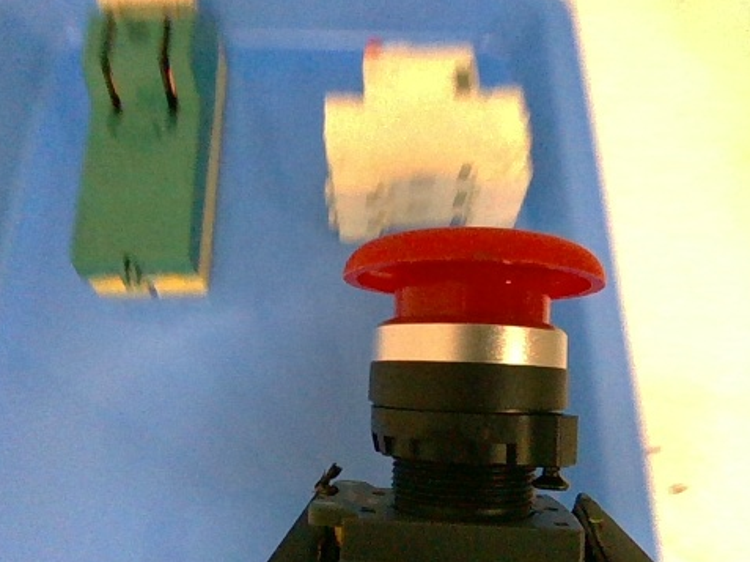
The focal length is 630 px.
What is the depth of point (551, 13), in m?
0.277
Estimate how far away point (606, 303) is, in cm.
22.6
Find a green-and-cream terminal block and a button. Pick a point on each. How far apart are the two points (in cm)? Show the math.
Green-and-cream terminal block: at (147, 178), depth ≈ 23.5 cm
Button: at (467, 381), depth ≈ 7.9 cm
Offset in the image plane ≈ 12.3 cm
Depth offset = 23.5 - 7.9 = 15.6 cm
Total distance = √(offset in the image plane² + depth offset²) = √(12.3² + 15.6²) = 19.9 cm
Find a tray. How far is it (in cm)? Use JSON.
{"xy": [14, 446], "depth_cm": 22.6}
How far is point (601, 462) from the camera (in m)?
0.205
